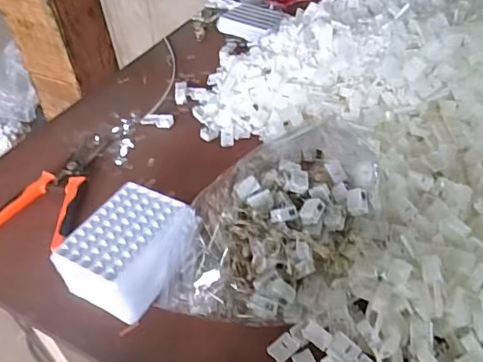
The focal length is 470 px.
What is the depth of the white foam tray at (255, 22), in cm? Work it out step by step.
Edges: (221, 14), (275, 29)
Physical size ≈ 11.8 cm
Size in pixels = √((275 − 221)² + (29 − 14)²) = 56 px
Depth = focal length × physical size ÷ size in pixels = 470 × 11.8 ÷ 56 = 99.0 cm
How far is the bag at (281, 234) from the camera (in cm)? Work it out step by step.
Edges: (159, 307), (371, 144)
Physical size ≈ 29.4 cm
Size in pixels = √((371 − 159)² + (307 − 144)²) = 267 px
Depth = focal length × physical size ÷ size in pixels = 470 × 29.4 ÷ 267 = 51.8 cm
